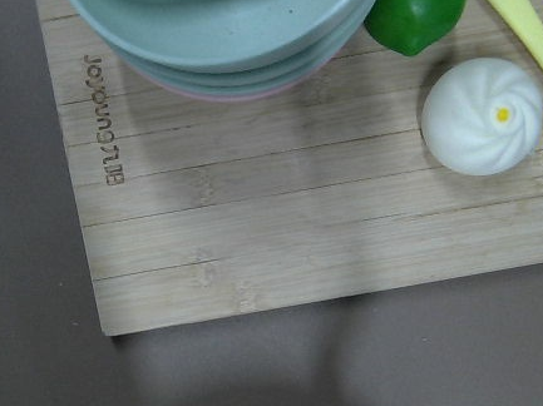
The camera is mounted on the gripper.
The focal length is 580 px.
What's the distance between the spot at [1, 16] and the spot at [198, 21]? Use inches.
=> My estimate is 5.5 inches.
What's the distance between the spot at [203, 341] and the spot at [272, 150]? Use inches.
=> My estimate is 4.7 inches.
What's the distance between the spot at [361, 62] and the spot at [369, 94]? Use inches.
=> My estimate is 0.7 inches.
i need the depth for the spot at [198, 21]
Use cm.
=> Its depth is about 25.6 centimetres.
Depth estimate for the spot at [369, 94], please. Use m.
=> That's 0.324 metres.
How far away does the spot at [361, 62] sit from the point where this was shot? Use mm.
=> Its depth is about 323 millimetres.
